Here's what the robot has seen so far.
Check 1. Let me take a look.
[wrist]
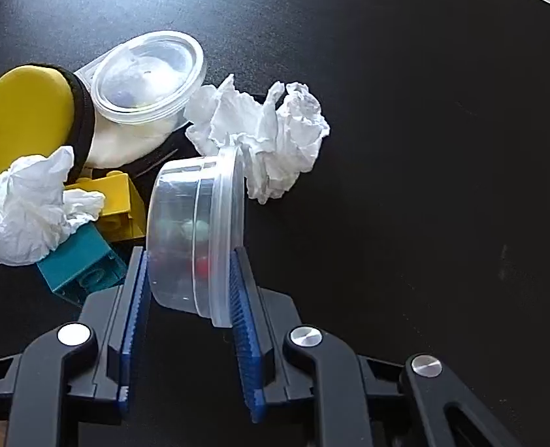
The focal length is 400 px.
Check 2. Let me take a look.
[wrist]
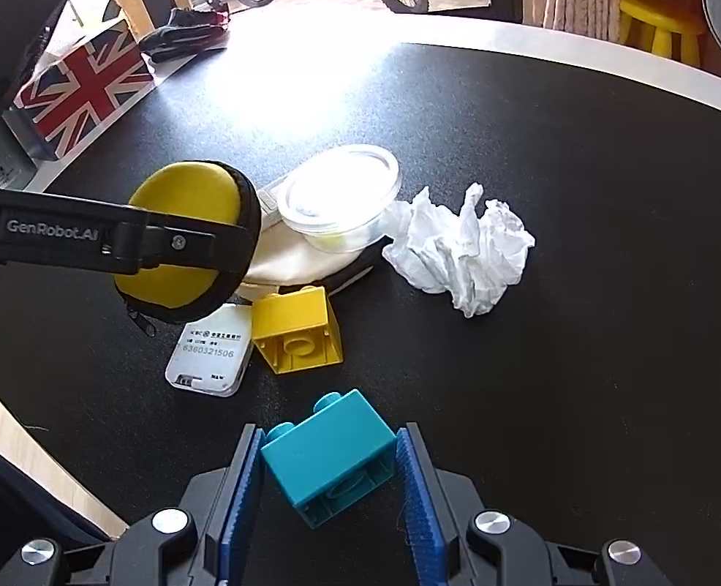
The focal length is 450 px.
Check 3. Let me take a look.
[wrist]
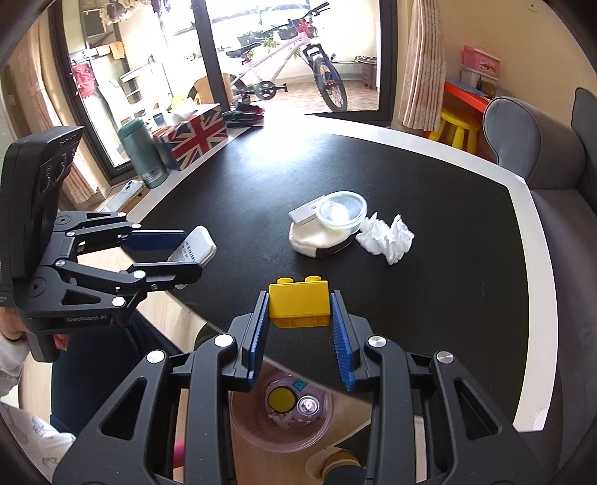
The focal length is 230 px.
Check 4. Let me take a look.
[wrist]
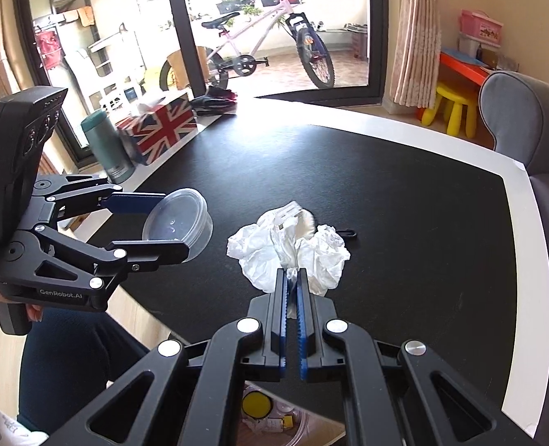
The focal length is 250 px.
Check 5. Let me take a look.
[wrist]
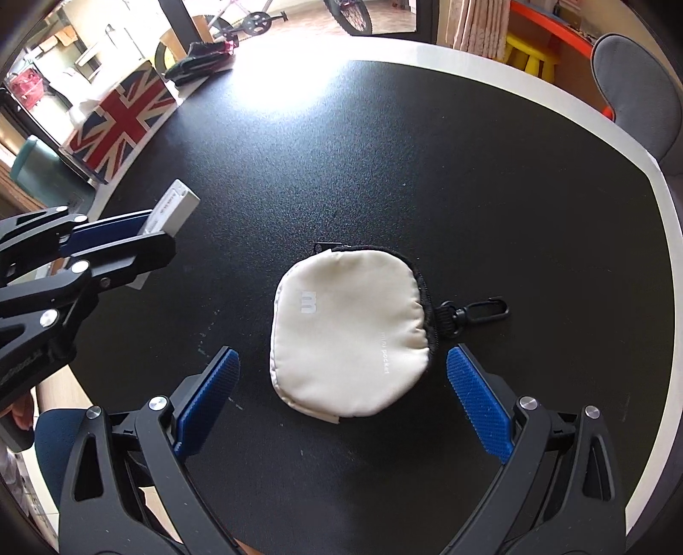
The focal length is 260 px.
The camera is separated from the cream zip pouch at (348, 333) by one hundred fourteen millimetres.
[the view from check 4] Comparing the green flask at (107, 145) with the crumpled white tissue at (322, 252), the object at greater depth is the green flask.
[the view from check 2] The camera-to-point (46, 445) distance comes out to one hundred eighty-nine millimetres.
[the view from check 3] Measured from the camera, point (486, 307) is one hundred ninety-six millimetres away.
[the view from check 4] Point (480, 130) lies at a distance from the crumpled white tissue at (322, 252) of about one thousand six hundred fifty-six millimetres.
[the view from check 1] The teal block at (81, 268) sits one hundred forty-eight millimetres from the camera.
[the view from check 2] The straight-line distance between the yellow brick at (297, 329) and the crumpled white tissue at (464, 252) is seventy millimetres.
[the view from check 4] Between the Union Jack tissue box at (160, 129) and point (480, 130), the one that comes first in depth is the Union Jack tissue box at (160, 129).
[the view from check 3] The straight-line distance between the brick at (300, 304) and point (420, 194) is three hundred five millimetres.
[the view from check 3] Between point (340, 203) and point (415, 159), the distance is two hundred forty-one millimetres.
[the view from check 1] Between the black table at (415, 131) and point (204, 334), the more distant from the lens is the black table at (415, 131).
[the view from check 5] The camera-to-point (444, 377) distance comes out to one hundred eighteen millimetres.
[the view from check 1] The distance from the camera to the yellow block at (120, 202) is one hundred sixty millimetres.
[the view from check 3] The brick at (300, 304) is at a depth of one hundred fifteen millimetres.
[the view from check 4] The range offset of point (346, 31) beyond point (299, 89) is five hundred seventy-six millimetres.
